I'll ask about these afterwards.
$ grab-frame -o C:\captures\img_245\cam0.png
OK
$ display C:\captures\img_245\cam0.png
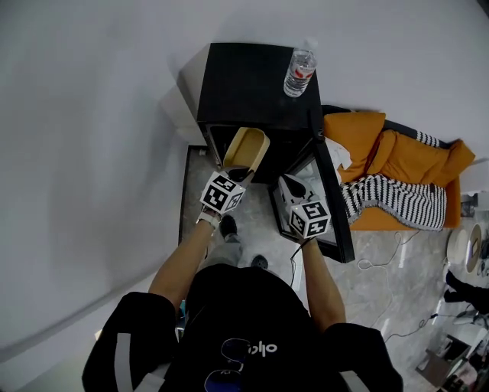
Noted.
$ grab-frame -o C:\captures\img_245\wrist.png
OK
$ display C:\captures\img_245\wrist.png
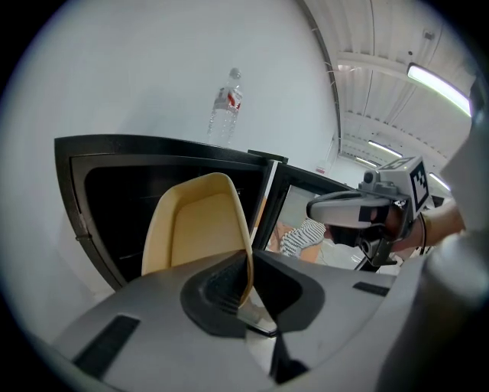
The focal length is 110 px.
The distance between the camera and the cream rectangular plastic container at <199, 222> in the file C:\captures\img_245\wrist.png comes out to 16 centimeters.
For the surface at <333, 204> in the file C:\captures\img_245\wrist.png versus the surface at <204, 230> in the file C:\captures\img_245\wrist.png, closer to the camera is the surface at <333, 204> in the file C:\captures\img_245\wrist.png.
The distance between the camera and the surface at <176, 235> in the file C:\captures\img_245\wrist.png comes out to 15 centimeters.
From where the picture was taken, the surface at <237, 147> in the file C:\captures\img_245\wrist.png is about 64 centimeters away.
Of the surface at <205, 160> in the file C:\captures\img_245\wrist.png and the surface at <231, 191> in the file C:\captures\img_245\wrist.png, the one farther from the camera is the surface at <205, 160> in the file C:\captures\img_245\wrist.png.
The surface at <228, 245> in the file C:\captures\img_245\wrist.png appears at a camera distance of 13 centimeters.
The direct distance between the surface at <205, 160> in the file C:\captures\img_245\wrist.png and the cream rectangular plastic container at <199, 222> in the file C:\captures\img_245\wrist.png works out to 9 centimeters.
